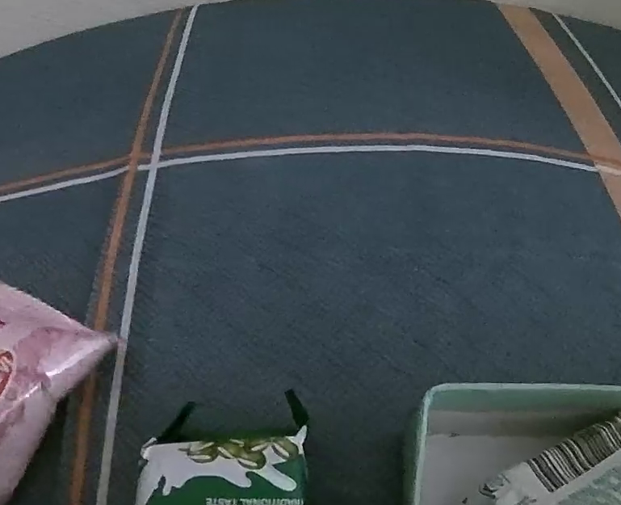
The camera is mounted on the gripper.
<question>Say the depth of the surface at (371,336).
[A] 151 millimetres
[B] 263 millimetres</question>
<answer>A</answer>
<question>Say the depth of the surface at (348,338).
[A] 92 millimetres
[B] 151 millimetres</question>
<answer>B</answer>
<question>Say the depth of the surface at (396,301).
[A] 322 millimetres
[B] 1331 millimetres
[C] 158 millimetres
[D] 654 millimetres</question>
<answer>C</answer>
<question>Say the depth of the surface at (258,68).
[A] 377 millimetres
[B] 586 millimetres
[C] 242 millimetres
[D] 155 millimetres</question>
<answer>C</answer>
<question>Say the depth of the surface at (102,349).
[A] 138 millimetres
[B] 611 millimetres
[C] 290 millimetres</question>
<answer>A</answer>
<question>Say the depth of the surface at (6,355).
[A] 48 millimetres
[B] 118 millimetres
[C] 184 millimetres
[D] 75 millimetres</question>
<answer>B</answer>
